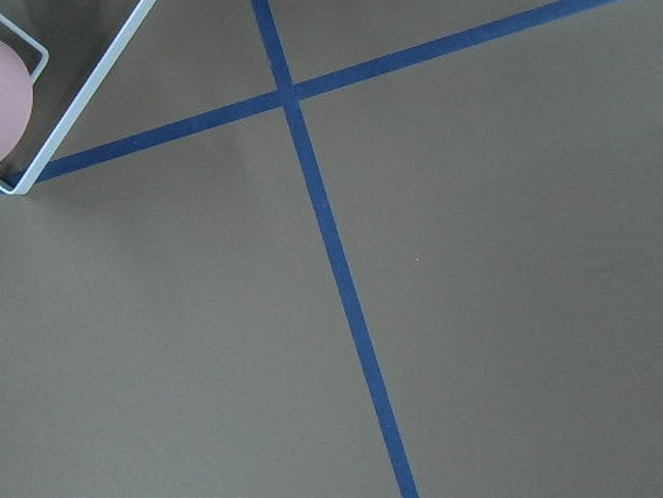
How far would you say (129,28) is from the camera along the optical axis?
0.376m

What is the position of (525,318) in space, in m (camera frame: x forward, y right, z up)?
(0.380, 0.115, -0.041)

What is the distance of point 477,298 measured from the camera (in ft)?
1.247

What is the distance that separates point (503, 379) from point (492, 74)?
0.594 ft

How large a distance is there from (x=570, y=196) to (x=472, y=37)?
0.361ft

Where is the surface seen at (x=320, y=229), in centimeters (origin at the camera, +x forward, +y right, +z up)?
(38.1, -0.7, 1.2)

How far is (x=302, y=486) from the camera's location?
15.29 inches

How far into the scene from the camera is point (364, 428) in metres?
0.386

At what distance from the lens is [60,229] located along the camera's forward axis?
0.386 m

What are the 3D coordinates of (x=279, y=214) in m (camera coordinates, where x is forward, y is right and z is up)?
(0.381, -0.031, 0.021)

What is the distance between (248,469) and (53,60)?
274mm

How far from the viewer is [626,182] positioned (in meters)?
0.374

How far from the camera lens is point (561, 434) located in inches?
15.06

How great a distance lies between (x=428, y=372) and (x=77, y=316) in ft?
0.709

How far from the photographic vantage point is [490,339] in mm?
381

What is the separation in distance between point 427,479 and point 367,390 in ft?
0.213

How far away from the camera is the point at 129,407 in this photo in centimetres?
38.9

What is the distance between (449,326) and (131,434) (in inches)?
8.03
